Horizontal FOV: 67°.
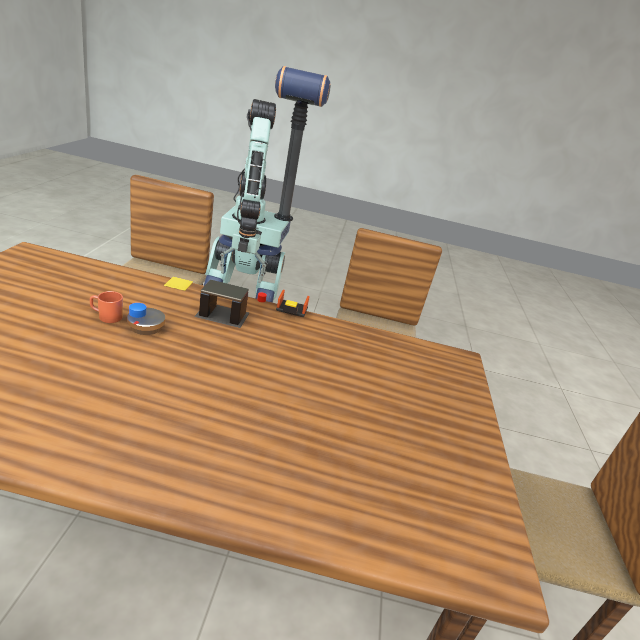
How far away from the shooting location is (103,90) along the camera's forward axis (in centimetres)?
634.2

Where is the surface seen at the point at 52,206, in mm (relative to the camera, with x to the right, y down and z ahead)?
(-2421, -1027, 4340)

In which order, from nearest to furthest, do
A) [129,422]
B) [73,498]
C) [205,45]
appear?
[73,498] → [129,422] → [205,45]

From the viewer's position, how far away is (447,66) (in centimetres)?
561.7

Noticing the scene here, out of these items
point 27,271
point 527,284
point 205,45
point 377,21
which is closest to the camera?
point 27,271

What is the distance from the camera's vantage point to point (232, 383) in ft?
4.941

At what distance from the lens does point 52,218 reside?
4119 mm

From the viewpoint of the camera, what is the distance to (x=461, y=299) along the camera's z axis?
4.293m

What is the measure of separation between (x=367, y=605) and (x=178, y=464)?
1.031 m

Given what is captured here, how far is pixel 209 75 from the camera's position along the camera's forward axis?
19.872ft

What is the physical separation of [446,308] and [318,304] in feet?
3.771

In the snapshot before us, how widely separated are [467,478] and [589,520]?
2.109ft

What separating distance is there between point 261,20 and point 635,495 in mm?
6087

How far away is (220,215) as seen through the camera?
496.3cm

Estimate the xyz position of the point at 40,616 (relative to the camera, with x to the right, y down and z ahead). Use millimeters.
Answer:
(-891, 945, 1528)

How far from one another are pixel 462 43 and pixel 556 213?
2398 mm

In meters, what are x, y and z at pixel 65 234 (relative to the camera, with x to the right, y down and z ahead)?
(-2.072, -0.696, 3.903)

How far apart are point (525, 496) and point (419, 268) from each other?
3.887ft

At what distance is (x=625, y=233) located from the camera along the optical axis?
243.83 inches

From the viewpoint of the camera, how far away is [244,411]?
4.617ft

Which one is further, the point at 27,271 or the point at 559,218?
the point at 559,218

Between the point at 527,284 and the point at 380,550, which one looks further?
the point at 527,284

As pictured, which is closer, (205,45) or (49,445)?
(49,445)
